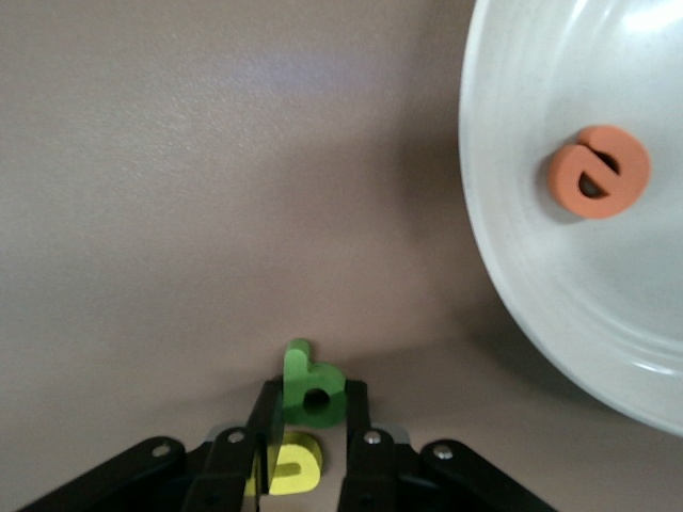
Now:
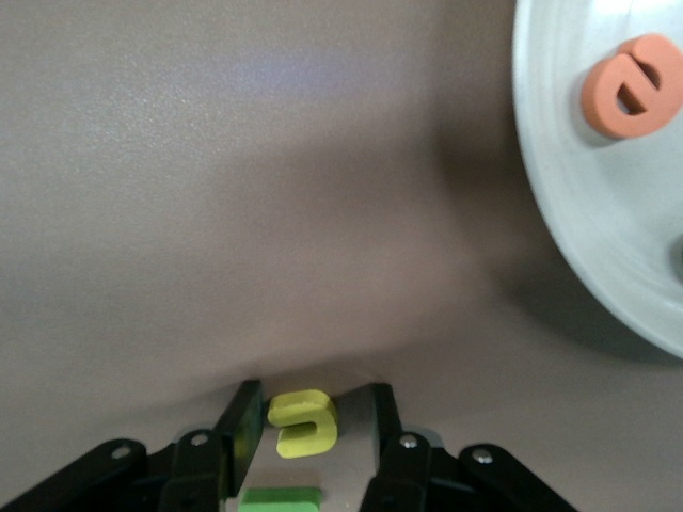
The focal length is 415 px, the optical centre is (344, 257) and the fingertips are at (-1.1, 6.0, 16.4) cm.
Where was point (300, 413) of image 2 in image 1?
[286, 454]
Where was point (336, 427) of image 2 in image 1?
[319, 468]
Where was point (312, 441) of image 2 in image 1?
[296, 480]
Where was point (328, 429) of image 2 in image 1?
[311, 470]
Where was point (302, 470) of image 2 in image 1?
[291, 505]
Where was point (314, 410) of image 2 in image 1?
[298, 452]
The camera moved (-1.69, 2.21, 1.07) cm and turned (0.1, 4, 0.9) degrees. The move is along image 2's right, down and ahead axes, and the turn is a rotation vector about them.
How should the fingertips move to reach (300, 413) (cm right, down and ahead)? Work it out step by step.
Same point in image 1: (286, 454)
Lens distortion: small
With the camera's turn undone = (286, 454) rotated by (-0.1, -4, -0.9) degrees = (259, 458)
Parallax in y = 458 - 413 = 45 px
Pixels from centre = 458 - 257 = 201 px
Depth = (focal length × move down - pixels from centre × move ahead) / parallax = (415 × 2.21 - 201 × 1.07) / 45 = (917.15 - 215.07) / 45 = 702.08 / 45 = 15.6 cm
Right of the camera = (x - centre x) × depth / focal length = (300 - 344) × 15.6 / 415 = -1.7 cm
Down from the camera = (y - centre y) × depth / focal length = (413 - 257) × 15.6 / 415 = 5.9 cm
From the fingertips = (right, down, depth) - fingertips = (-1.7, 5.9, 15.6) - (-1.1, 6.0, 16.4) = (-0.6, -0.1, -0.8) cm
Would closing now pinch that exact spot? yes
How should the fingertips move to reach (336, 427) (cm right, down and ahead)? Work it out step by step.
Same point in image 1: (319, 468)
Lens distortion: small
With the camera's turn undone = (319, 468) rotated by (-0.1, -4, -0.9) degrees = (293, 471)
Parallax in y = 471 - 427 = 44 px
Pixels from centre = 471 - 257 = 214 px
Depth = (focal length × move down - pixels from centre × move ahead) / parallax = (415 × 2.21 - 214 × 1.07) / 44 = (917.15 - 228.98) / 44 = 688.17 / 44 = 15.6 cm
Right of the camera = (x - centre x) × depth / focal length = (336 - 344) × 15.6 / 415 = -0.3 cm
Down from the camera = (y - centre y) × depth / focal length = (427 - 257) × 15.6 / 415 = 6.4 cm
From the fingertips = (right, down, depth) - fingertips = (-0.3, 6.4, 15.6) - (-1.1, 6.0, 16.4) = (0.8, 0.4, -0.8) cm
Would closing now pinch that exact spot? yes
